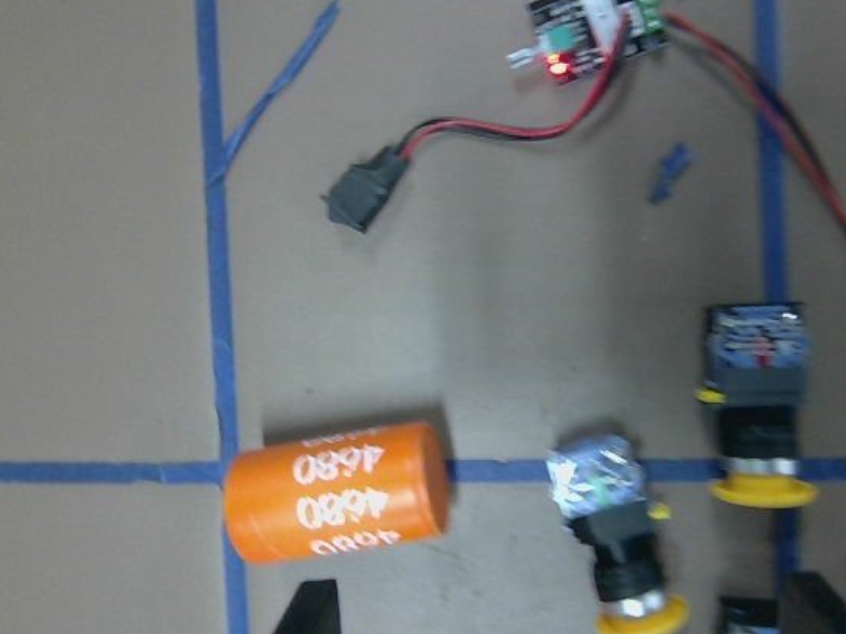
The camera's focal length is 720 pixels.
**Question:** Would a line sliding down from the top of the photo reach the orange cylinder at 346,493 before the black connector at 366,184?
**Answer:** no

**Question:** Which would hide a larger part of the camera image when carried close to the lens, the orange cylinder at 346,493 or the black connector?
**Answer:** the orange cylinder

